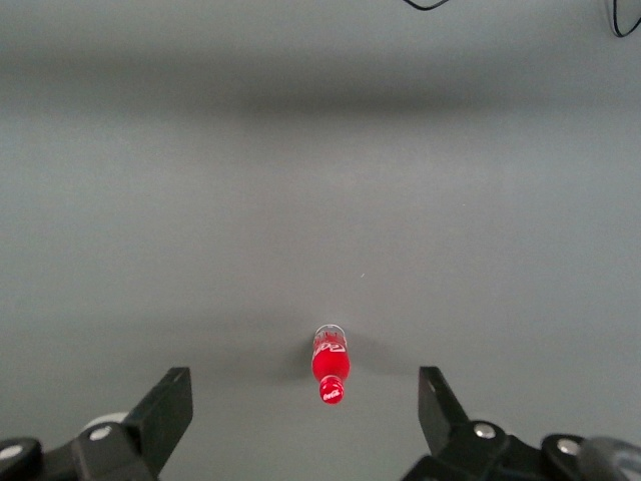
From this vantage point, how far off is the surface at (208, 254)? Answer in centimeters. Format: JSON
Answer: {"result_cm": 62.8}
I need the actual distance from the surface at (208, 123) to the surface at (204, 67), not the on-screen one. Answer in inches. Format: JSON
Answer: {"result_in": 3.2}
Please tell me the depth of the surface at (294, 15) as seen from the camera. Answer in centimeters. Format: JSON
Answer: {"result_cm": 59.3}
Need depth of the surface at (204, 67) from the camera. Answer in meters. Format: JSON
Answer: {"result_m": 0.602}
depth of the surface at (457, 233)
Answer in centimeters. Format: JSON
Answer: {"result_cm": 62.4}
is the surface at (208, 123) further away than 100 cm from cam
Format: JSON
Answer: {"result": false}
